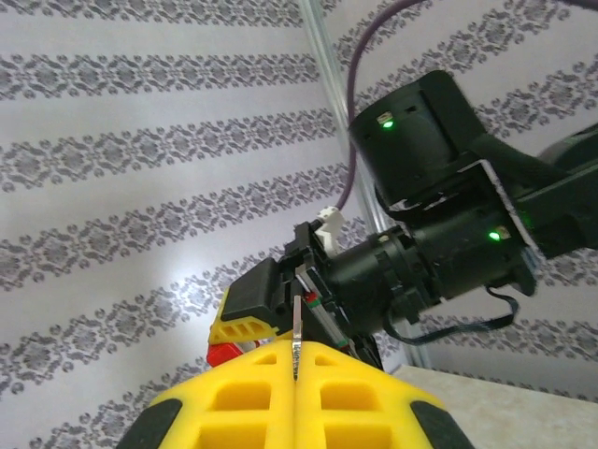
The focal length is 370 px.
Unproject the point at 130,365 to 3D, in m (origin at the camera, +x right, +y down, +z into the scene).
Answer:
(-0.252, 0.213, 0.565)

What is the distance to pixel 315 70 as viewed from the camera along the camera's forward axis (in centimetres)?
87.2

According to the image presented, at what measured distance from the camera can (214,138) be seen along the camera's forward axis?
70.4 centimetres

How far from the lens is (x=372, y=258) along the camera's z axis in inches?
8.71

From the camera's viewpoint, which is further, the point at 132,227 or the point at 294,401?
the point at 132,227

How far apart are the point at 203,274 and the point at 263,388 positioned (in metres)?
0.602

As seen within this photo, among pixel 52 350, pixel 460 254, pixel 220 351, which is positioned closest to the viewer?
pixel 460 254

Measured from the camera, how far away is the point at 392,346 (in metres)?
0.875

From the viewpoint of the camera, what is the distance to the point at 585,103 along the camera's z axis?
53.0 cm

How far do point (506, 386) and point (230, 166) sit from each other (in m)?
0.662

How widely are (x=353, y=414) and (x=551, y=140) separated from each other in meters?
0.671

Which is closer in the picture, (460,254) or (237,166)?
(460,254)

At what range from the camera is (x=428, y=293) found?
21.4 centimetres

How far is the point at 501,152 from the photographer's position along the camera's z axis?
187 millimetres

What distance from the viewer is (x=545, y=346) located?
66.2 cm

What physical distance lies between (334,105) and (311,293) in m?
0.743

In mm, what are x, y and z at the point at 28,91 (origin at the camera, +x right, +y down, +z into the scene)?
(-399, -206, 548)

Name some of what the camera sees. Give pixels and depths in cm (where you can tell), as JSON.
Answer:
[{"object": "padlock", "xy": [219, 354], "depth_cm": 24.5}, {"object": "thin metal key", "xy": [296, 335]}]
